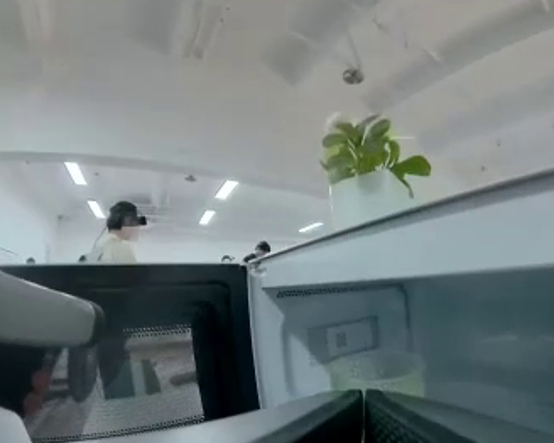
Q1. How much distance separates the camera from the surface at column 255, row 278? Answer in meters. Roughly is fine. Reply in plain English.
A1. The depth of the surface at column 255, row 278 is 0.29 meters.

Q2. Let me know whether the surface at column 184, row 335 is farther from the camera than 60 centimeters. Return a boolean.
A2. False

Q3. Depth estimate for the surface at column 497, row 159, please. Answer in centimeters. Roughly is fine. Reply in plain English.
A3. Along the camera's viewing axis, the surface at column 497, row 159 is 333 centimeters out.

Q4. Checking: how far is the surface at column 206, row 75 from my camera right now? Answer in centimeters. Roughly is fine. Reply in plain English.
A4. The camera sees the surface at column 206, row 75 at a depth of 292 centimeters.

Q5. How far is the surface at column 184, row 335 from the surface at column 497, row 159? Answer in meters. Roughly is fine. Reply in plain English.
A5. The vector from the surface at column 184, row 335 to the surface at column 497, row 159 has a length of 5.04 meters.

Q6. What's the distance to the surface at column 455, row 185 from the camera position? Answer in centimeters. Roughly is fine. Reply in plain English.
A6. The surface at column 455, row 185 sits 423 centimeters from the camera.

